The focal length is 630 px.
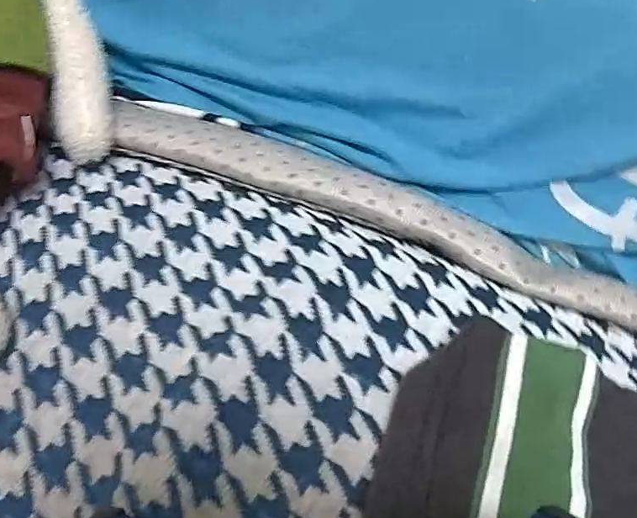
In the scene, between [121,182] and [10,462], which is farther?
[121,182]

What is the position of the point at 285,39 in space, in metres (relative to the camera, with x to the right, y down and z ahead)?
(-0.017, -0.113, 0.309)

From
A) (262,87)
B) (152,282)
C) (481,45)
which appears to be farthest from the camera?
(262,87)

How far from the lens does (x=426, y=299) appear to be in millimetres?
252

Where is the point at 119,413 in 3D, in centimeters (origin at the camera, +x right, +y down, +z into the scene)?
(-6.7, 5.0, 19.8)

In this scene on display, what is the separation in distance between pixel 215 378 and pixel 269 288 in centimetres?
4.8

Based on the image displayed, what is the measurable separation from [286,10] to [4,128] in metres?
0.15

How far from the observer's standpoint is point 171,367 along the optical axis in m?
0.21

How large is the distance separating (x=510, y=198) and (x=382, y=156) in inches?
2.51

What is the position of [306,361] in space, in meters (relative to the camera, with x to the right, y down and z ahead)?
(-0.004, 0.036, 0.220)

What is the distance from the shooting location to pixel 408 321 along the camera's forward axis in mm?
241

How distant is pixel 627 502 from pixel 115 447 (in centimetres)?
17.1

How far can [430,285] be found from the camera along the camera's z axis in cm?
25.9

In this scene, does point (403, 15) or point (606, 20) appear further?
point (403, 15)

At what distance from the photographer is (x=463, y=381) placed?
0.21 m

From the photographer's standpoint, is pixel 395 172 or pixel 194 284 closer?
pixel 194 284

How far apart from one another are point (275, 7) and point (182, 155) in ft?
0.29

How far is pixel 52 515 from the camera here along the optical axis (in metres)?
0.17

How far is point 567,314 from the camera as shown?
0.26 meters

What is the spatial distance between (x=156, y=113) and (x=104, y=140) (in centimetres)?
3.8

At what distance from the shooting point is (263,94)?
1.064ft

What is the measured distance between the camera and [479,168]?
0.946 feet

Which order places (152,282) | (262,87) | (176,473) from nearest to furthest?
(176,473) < (152,282) < (262,87)
